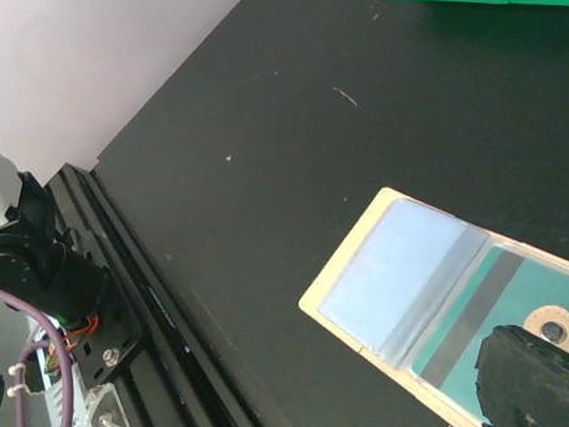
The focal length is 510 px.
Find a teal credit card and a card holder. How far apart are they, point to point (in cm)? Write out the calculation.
Teal credit card: pixel (509, 285), depth ≈ 27.2 cm
Card holder: pixel (419, 282), depth ≈ 30.5 cm
Difference in the image plane ≈ 3.7 cm
Depth difference = 30.5 − 27.2 = 3.3 cm
Straight-line distance = √(difference in the image plane² + depth difference²) = √(3.7² + 3.3²) = 5.0 cm
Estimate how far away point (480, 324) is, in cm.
27.0
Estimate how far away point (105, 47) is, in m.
0.73
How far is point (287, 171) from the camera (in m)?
0.45
